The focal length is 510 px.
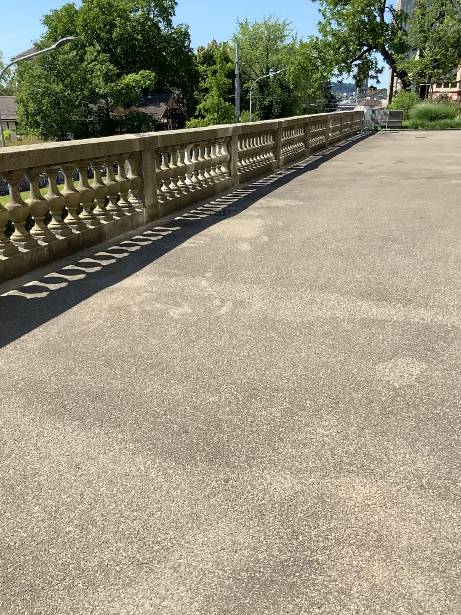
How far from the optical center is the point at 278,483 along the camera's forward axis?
2121mm

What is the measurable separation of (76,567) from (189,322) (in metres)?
2.08

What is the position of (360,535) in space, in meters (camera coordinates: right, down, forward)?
(0.48, 0.85, 1.86)

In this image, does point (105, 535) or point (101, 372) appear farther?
point (101, 372)

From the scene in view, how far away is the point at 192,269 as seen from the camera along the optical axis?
15.6 feet

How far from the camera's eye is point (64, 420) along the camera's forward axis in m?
2.52

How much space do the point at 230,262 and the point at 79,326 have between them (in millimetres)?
1822

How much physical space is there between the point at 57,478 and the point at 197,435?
25.3 inches

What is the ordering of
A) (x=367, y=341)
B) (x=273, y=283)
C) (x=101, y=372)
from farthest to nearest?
1. (x=273, y=283)
2. (x=367, y=341)
3. (x=101, y=372)

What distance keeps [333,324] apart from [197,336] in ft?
3.20

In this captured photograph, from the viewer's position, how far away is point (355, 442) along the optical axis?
7.81ft

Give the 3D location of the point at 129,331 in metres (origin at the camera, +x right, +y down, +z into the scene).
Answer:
(-0.68, 0.21, 3.50)

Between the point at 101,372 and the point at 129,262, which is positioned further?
the point at 129,262

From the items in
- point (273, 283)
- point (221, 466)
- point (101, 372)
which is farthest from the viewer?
point (273, 283)

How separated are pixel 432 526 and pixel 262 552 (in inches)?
25.8

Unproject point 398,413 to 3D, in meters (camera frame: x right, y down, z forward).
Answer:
(0.86, 0.57, 2.60)

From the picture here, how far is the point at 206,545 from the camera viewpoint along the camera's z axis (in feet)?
5.99

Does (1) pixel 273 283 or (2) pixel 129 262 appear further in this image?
(2) pixel 129 262

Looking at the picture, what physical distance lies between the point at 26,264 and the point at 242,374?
2859 mm

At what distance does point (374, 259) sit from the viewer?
4961 millimetres

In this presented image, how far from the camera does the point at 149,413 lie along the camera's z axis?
260 centimetres

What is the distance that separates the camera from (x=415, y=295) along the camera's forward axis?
161 inches

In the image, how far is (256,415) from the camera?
258cm
